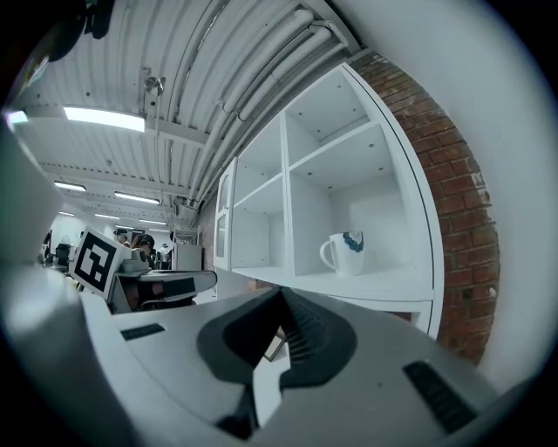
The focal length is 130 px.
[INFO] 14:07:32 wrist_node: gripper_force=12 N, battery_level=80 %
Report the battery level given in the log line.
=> The battery level is 80 %.
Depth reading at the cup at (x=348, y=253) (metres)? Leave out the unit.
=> 0.255
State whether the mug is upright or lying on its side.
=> upright
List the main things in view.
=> white shelving unit, mug, brick wall, ceiling pipes, ceiling lights, black-and-white square marker, gripper
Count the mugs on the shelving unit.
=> There is one mug on the shelving unit.
